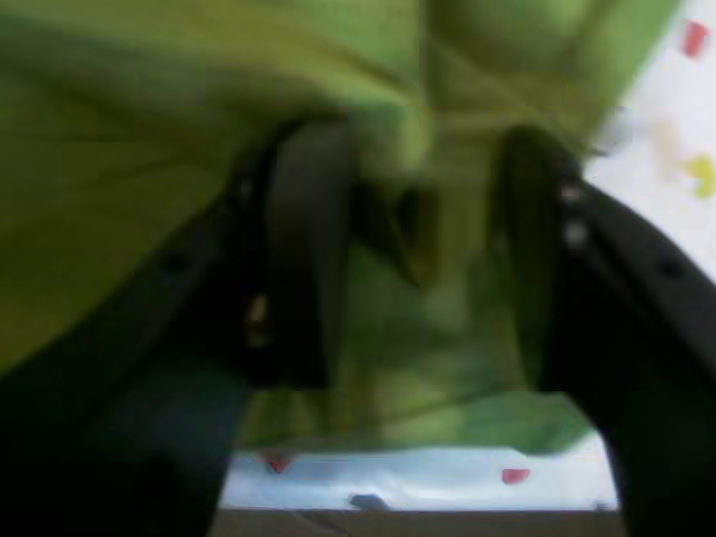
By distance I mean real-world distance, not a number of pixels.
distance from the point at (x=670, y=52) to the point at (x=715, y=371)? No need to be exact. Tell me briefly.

Around 4in, point to point.

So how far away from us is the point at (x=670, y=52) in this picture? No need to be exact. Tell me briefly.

Somewhere near 5in.

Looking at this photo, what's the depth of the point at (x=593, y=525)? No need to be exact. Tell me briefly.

It's roughly 7in from the lens.

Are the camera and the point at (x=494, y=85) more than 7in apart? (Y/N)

N

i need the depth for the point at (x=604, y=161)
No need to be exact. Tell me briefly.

Maybe 6in.

